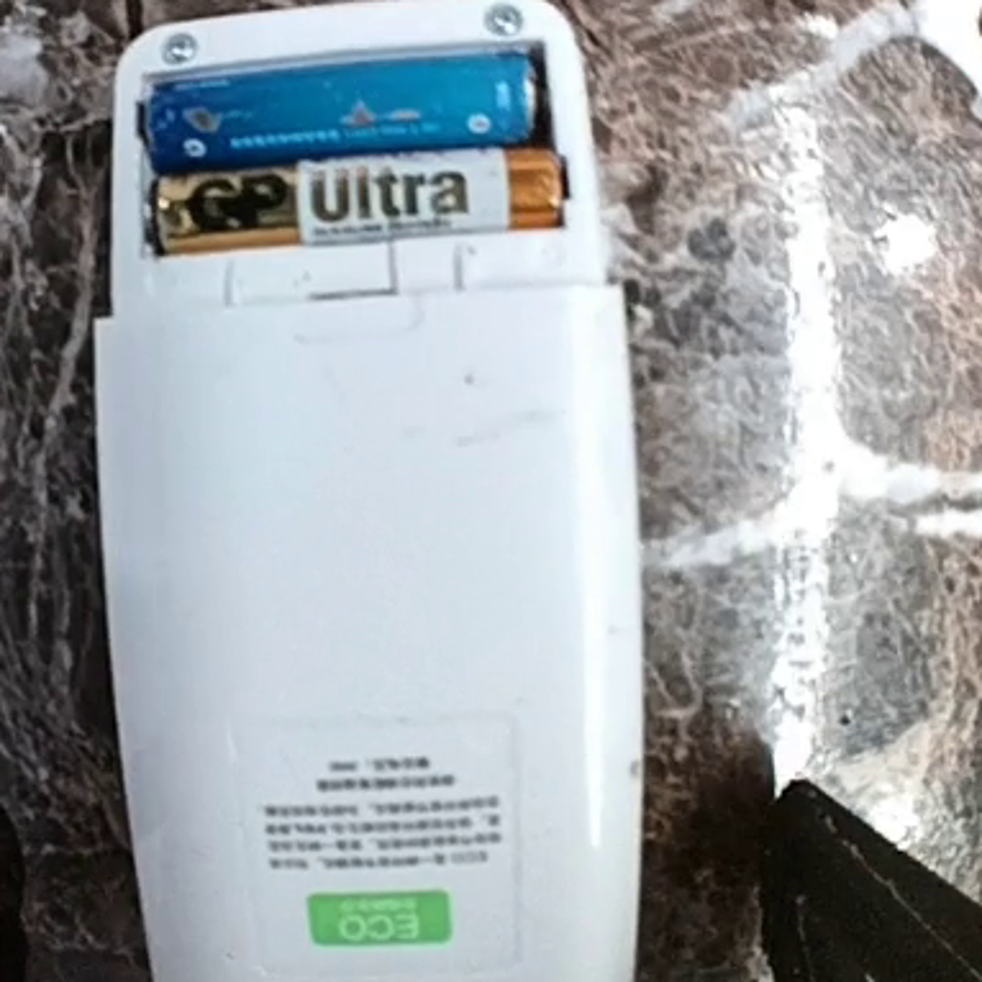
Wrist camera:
Q: As the frame is displayed, does the green sticker sit down or up from the blue battery?
A: Down.
Q: To be horizontally centred in the wrist-camera photo, does the blue battery need to move right or left?
A: Right.
